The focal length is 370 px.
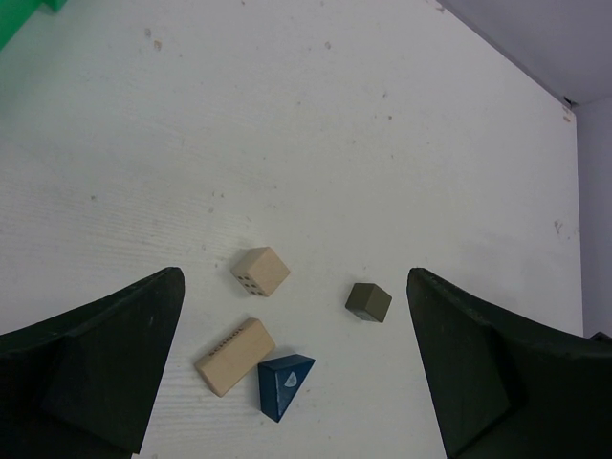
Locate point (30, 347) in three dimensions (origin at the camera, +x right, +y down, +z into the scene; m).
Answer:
(-0.054, 0.022, 0.071)

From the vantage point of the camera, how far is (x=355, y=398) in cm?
37.2

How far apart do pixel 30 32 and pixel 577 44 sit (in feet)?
2.532

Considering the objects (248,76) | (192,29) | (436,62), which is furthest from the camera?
(436,62)

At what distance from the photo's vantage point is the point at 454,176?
0.506m

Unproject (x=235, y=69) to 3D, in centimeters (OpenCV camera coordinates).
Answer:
(-6.8, -14.5, 33.1)

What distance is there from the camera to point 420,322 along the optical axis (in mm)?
138

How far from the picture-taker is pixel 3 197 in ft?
0.756

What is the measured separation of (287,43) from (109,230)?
9.58 inches

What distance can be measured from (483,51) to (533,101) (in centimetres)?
16.2

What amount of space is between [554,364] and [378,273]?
13.68 inches

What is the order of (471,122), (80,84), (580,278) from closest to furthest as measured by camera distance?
(80,84)
(471,122)
(580,278)

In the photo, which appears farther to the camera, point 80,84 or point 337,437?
point 337,437

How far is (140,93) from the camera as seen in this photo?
283 millimetres

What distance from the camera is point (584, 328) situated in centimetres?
69.6

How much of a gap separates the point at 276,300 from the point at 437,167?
287mm

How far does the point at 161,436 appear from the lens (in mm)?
268

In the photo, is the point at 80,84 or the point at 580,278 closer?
the point at 80,84

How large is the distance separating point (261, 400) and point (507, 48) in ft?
2.243

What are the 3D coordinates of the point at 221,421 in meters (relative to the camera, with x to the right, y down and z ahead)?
(-0.072, 0.150, 0.294)

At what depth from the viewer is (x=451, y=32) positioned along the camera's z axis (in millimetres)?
537

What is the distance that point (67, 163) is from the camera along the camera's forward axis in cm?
25.1

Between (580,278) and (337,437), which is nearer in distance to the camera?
(337,437)
